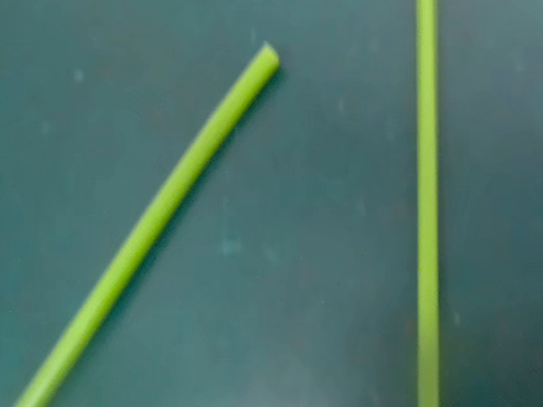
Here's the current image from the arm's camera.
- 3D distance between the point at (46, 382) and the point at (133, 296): 25 mm.
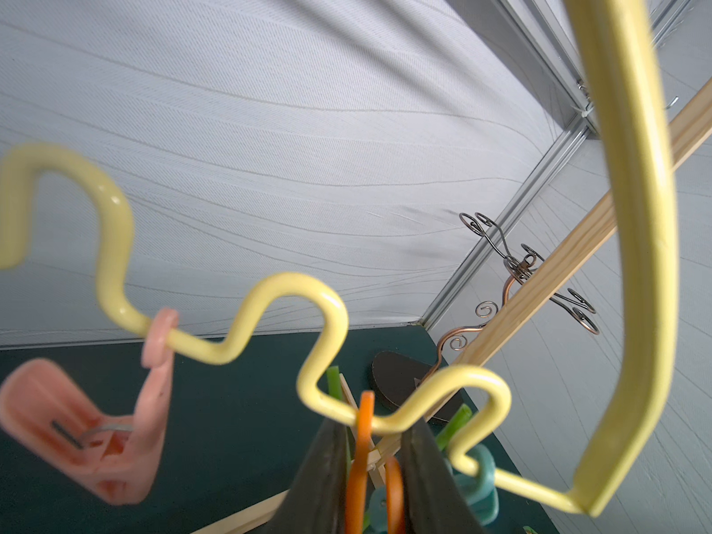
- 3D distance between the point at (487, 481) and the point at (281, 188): 379 mm.
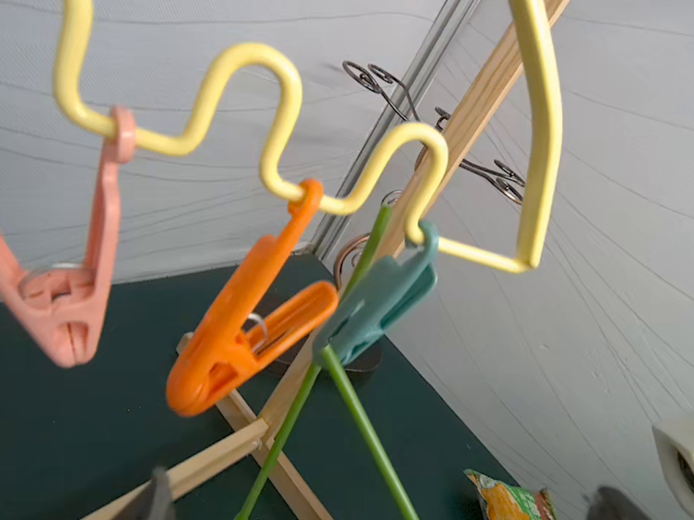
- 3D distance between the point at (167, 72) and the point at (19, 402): 305 mm.
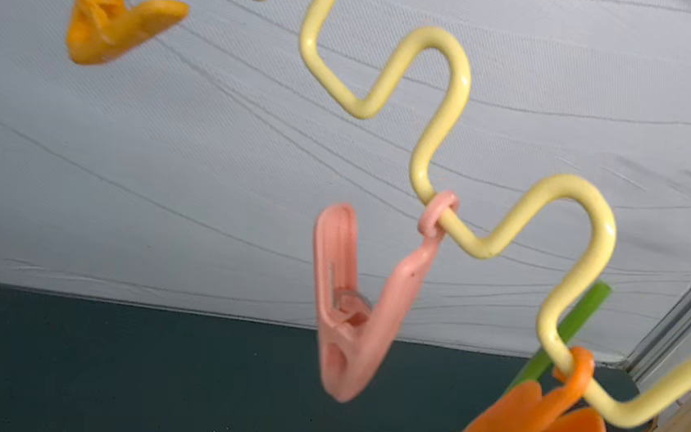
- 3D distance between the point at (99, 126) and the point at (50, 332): 156 mm.
